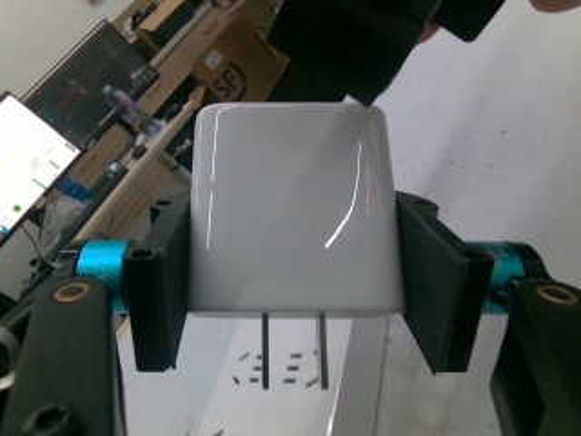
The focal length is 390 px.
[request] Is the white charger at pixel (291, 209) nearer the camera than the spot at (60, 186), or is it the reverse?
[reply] the white charger at pixel (291, 209)
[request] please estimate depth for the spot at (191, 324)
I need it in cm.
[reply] 34.4 cm
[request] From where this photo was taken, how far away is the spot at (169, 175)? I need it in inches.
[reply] 74.8 in
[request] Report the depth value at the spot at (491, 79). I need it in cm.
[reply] 29.6 cm
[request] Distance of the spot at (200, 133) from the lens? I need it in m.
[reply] 0.079 m
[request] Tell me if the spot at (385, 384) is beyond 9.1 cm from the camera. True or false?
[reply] true
